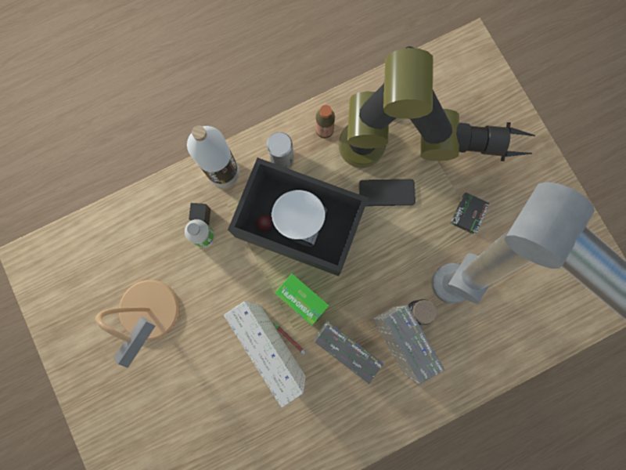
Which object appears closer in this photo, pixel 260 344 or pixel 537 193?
pixel 537 193

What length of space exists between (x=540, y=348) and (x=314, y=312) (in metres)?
0.602

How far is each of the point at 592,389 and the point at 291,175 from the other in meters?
1.476

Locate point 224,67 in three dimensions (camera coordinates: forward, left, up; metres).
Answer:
(2.134, 0.368, 0.699)

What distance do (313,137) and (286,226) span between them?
29.4 centimetres

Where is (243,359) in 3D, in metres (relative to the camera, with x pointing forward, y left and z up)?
(1.333, 0.181, -0.326)

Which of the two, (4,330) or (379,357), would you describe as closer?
(379,357)

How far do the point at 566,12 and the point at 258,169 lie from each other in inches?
66.39

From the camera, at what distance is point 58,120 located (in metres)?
2.100

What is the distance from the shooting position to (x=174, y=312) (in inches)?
52.55

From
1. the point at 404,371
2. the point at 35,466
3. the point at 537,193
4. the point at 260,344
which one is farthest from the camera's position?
the point at 35,466

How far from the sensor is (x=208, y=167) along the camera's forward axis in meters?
1.213

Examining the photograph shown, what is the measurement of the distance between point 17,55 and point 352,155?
5.387 feet

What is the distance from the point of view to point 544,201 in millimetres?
660

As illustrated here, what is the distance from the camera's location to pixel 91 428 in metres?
1.307

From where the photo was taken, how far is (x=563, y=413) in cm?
191.2

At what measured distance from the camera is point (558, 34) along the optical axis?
215.4cm

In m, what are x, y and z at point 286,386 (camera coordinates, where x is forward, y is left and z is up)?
(1.029, 0.053, -0.305)

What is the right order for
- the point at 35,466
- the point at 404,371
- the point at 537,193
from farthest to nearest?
the point at 35,466 → the point at 404,371 → the point at 537,193

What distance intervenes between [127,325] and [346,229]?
62.8cm

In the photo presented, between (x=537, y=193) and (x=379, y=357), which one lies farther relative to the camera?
(x=379, y=357)

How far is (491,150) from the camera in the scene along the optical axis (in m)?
1.310

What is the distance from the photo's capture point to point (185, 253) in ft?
4.518
